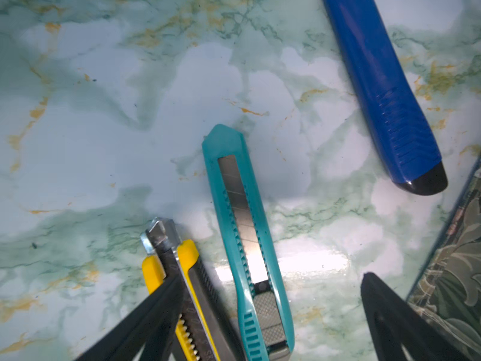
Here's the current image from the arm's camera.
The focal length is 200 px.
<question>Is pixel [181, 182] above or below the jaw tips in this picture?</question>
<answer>In the picture, pixel [181, 182] is above the jaw tips.</answer>
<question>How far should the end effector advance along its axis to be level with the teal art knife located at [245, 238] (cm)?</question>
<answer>2.6 centimetres along the approach axis.</answer>
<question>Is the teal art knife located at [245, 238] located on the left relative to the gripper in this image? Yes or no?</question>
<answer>Yes</answer>
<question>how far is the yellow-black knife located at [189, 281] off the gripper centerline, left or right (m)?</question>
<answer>Estimate: 0.045 metres left.</answer>
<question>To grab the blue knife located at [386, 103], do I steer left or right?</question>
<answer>For the blue knife located at [386, 103], it's right.</answer>
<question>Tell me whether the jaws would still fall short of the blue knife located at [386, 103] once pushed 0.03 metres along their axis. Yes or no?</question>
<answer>Yes</answer>
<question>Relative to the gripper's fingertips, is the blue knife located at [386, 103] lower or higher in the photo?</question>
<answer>In the photo, the blue knife located at [386, 103] appears higher than the gripper's fingertips.</answer>
